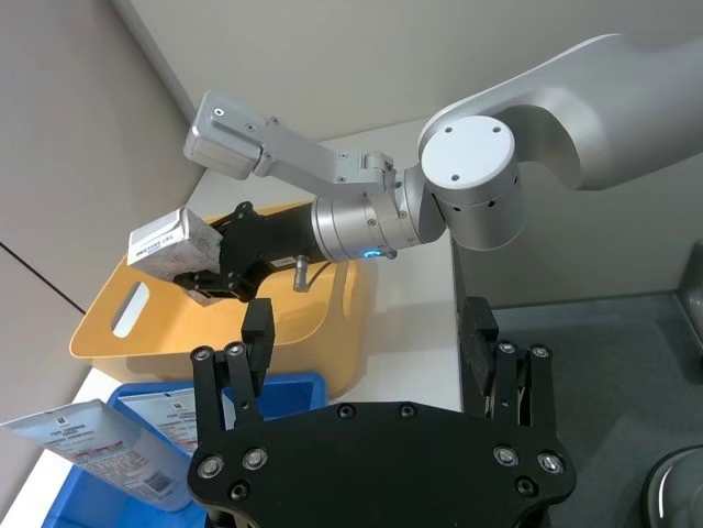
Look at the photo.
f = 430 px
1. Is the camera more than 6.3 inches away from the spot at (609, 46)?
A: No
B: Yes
B: Yes
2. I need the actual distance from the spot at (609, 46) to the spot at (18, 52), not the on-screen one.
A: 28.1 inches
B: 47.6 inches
A: 28.1 inches
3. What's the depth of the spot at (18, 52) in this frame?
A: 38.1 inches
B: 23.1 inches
B: 23.1 inches
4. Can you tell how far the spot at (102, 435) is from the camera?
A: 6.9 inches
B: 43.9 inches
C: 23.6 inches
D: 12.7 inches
D: 12.7 inches
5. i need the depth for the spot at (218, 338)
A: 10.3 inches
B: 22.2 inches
B: 22.2 inches
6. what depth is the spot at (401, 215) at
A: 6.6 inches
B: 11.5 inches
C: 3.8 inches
B: 11.5 inches
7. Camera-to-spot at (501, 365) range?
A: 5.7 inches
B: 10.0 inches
A: 5.7 inches
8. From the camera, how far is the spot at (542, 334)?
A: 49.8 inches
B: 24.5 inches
A: 49.8 inches
